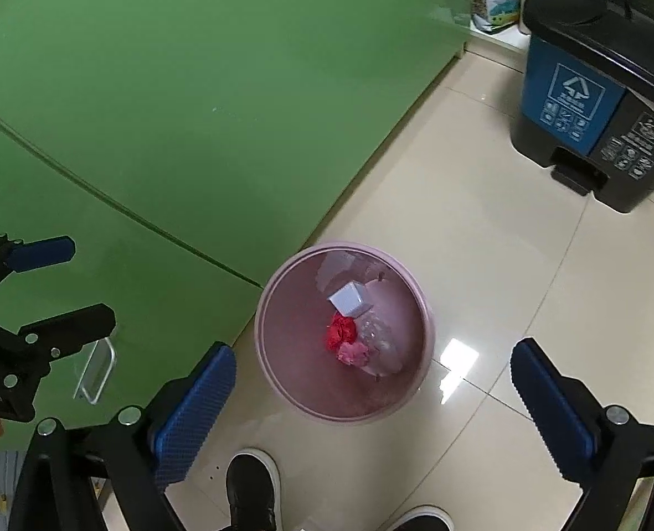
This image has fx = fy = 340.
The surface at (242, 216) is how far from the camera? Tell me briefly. Close to 49.0 cm.
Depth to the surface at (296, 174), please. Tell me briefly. Somewhere near 53.8 cm.
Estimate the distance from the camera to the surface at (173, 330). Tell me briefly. About 49.3 cm from the camera.
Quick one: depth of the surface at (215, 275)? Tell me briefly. The surface at (215, 275) sits about 51.1 cm away.
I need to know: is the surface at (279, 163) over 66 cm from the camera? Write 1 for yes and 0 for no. 0
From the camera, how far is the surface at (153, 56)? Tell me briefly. Maybe 24.2 cm.
